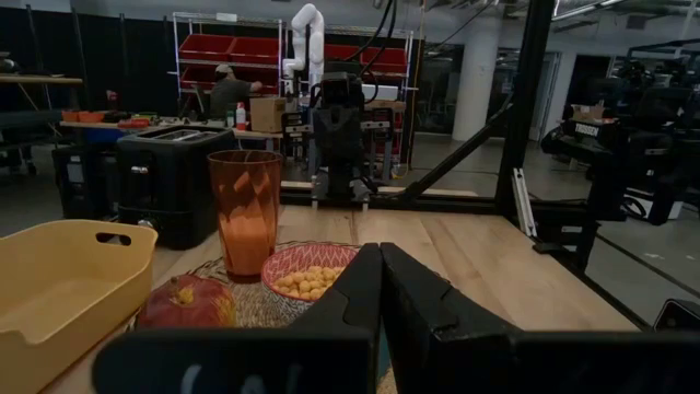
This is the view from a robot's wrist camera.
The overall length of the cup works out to 0.171 m.
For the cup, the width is 0.072 m.
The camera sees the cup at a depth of 0.405 m.
